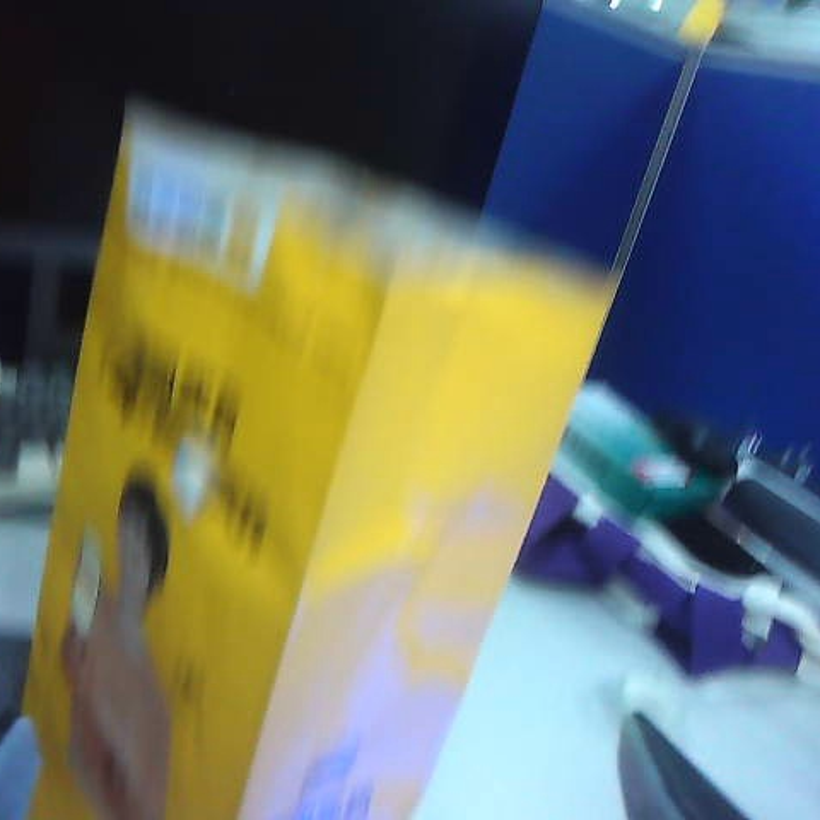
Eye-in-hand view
What is the projected distance from the fingertips to the yellow paper bag seen at x=335, y=515 along the approach direction in cm? Number only. 9
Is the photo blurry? Yes, it is blurry.
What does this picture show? A blurry, tilted view of a large yellow box-like package with dark printing, near a pale surface holding purple and teal items, with a blue panel behind.
